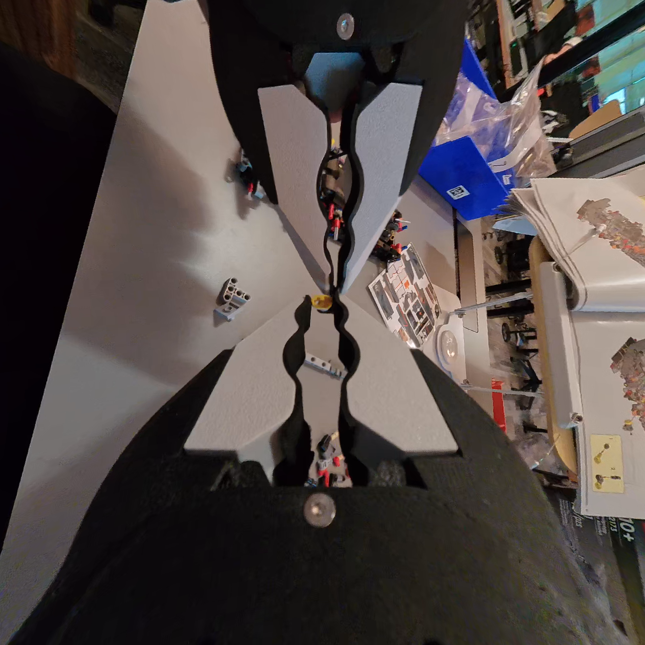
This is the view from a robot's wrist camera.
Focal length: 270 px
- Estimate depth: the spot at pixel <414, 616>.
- 3.8 centimetres
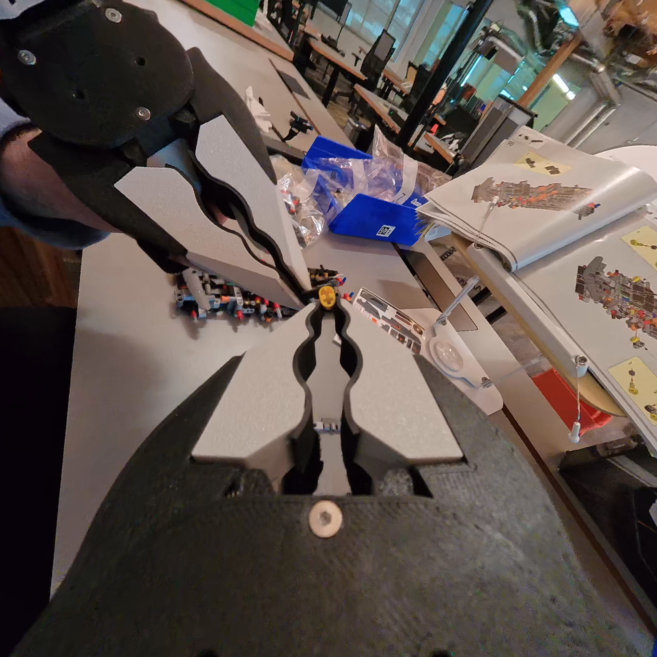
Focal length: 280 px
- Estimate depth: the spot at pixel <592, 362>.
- 31.6 centimetres
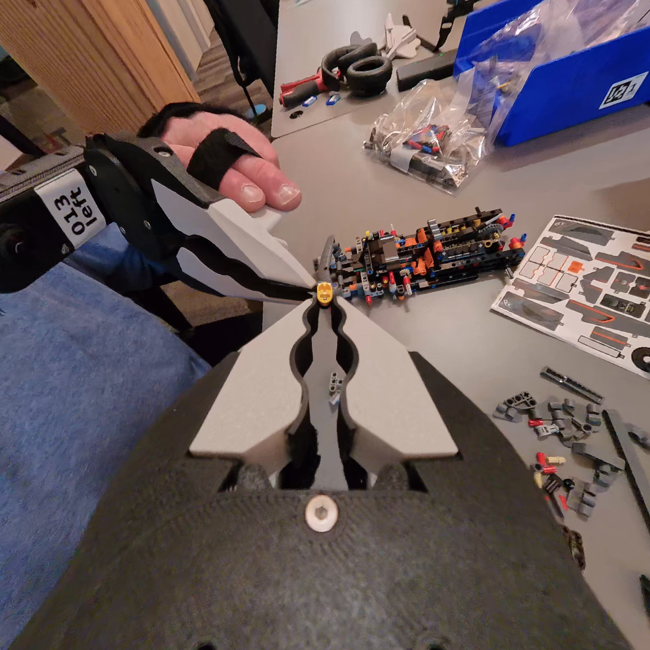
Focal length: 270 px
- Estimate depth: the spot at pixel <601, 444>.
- 23.0 centimetres
